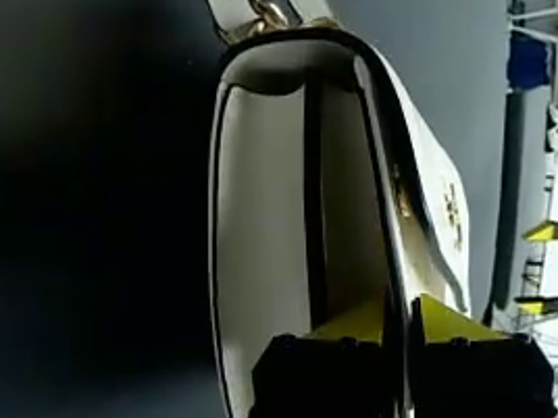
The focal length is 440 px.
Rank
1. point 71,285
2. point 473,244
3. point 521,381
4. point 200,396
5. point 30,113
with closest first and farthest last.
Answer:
point 521,381 → point 30,113 → point 71,285 → point 200,396 → point 473,244

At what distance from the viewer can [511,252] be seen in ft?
3.928

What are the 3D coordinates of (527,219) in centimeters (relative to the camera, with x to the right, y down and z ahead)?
(85.8, 5.6, 136.8)

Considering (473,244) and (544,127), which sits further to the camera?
(544,127)

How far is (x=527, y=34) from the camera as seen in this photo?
399.3 centimetres

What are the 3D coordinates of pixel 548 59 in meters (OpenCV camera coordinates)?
(2.915, -1.627, 3.973)

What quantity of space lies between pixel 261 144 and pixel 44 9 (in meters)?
0.086

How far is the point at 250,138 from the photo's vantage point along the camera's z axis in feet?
0.423

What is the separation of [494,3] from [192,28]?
0.647 metres

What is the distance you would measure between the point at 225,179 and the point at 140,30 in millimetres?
72

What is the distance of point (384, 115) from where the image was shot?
10.4cm

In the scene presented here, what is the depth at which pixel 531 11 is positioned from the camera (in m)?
3.969

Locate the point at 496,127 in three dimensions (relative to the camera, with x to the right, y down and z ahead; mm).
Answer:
(387, -142, 712)

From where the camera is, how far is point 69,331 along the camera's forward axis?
0.147m

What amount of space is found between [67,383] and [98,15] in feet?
0.433

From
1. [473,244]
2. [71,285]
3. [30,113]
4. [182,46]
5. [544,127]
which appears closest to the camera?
[30,113]

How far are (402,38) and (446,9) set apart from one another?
132mm

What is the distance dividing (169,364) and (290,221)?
0.108 metres

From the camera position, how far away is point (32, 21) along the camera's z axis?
117 millimetres

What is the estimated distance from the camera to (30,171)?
129 mm

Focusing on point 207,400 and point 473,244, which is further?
point 473,244

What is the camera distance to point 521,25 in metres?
4.091

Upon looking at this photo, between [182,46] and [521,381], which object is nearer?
[521,381]
